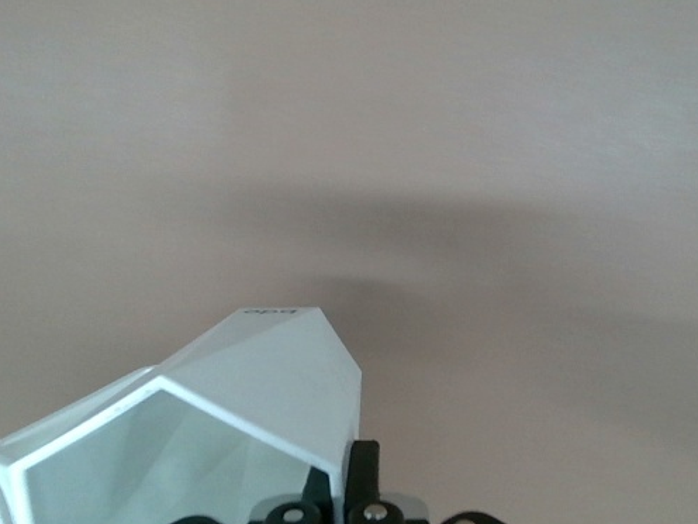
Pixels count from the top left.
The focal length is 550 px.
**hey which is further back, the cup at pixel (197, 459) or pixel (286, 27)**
pixel (286, 27)

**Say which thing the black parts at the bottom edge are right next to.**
The black parts are right next to the white faceted object.

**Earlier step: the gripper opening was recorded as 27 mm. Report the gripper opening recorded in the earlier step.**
27 mm

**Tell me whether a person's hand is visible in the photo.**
No, none is visible

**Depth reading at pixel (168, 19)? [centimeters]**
38 cm

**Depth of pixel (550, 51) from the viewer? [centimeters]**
31 cm

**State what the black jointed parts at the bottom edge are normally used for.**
Gripping and holding objects

